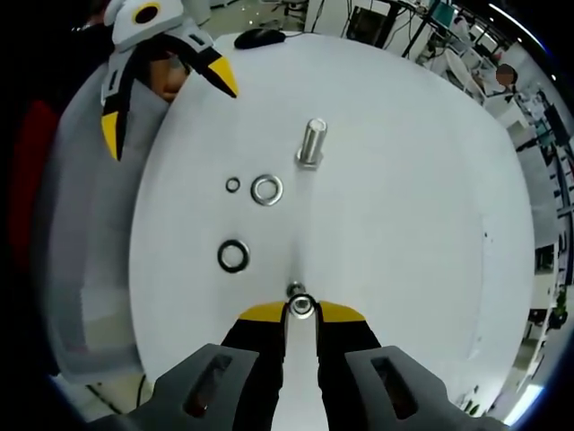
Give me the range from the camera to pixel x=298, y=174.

Depth: 0.22 m.

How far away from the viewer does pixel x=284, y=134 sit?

Its depth is about 0.23 m.

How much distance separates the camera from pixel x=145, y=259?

0.18 m or so.

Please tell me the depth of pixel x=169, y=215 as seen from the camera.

Its depth is about 0.20 m.

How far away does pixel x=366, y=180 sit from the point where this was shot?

Pixel x=366, y=180 sits about 0.22 m away.

